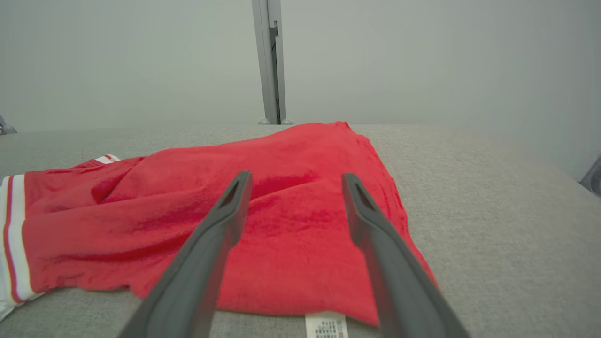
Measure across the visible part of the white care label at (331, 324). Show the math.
Physical size ≈ 2.5 cm
Endpoints: (305, 324), (346, 324)
Apparent size = 346 - 305 = 41 px
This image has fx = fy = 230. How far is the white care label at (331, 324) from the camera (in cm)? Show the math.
Distance = focal length · physical size / apparent size = 230 · 2.5 / 41 = 14.0 cm
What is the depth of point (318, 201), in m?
0.20
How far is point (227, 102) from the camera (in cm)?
68.1
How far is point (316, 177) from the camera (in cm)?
24.1
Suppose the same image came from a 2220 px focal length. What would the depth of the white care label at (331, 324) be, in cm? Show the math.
Distance = focal length · physical size / apparent size = 2220 · 2.5 / 41 = 135.4 cm
